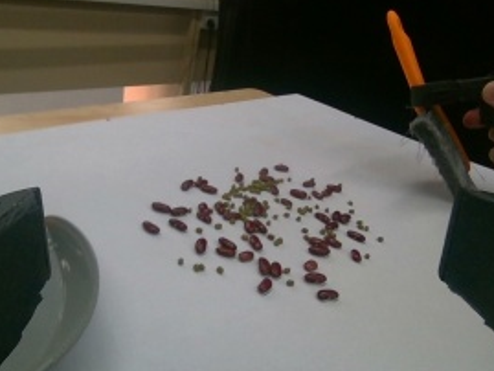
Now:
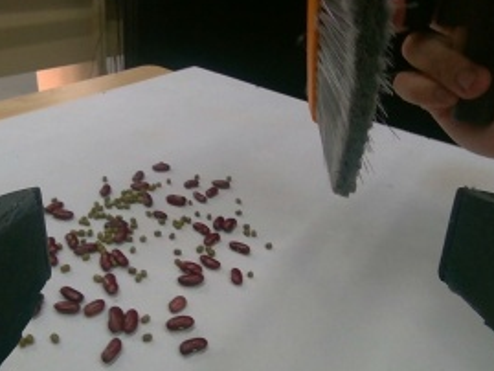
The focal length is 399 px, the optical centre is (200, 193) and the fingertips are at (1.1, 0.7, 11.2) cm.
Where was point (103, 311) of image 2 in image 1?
[253, 259]
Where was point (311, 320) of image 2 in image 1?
[422, 297]
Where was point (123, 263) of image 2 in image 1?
[263, 230]
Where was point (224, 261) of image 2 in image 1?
[344, 243]
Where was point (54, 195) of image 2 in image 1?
[198, 174]
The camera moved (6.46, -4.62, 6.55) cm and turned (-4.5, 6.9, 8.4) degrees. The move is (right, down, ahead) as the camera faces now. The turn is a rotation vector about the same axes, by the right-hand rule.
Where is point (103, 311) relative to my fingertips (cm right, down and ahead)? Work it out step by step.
In image 1: (253, 259)
Lens distortion: small
Corrected for the turn = (253, 259) rotated by (4.5, -6.9, -8.4) degrees = (211, 222)
Disparity in x = 211 - 103 = 108 px
Pixels from centre = 211 - 200 = 11 px
Depth = (focal length × move right - pixels from centre × move ahead) / disparity = (399 × 6.46 - 11 × 6.55) / 108 = (2577.54 - 72.05) / 108 = 2505.49 / 108 = 23.2 cm
Right of the camera = (x - centre x) × depth / focal length = (103 - 200) × 23.2 / 399 = -5.6 cm
Down from the camera = (y - centre y) × depth / focal length = (311 - 193) × 23.2 / 399 = 6.9 cm
Offset = (right, down, depth) - fingertips = (-5.6, 6.9, 23.2) - (1.1, 0.7, 11.2) = (-6.7, 6.2, 12.0) cm
Would closing now pinch that exact spot? no
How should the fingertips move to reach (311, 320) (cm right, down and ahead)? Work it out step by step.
In image 1: (422, 297)
Lens distortion: small
Corrected for the turn = (422, 297) rotated by (4.5, -6.9, -8.4) degrees = (370, 232)
Disparity in y = 232 - 320 = -88 px
Pixels from centre = 232 - 193 = 39 px
Depth = (focal length × move down - pixels from centre × move ahead) / disparity = (399 × (-4.62) - 39 × 6.55) / (-88) = (-1843.38 - 255.45) / (-88) = -2098.83 / (-88) = 23.9 cm
Right of the camera = (x - centre x) × depth / focal length = (311 - 200) × 23.9 / 399 = 6.6 cm
Down from the camera = (y - centre y) × depth / focal length = (320 - 193) × 23.9 / 399 = 7.6 cm
Offset = (right, down, depth) - fingertips = (6.6, 7.6, 23.9) - (1.1, 0.7, 11.2) = (5.5, 6.9, 12.7) cm
Would closing now pinch that exact spot? no
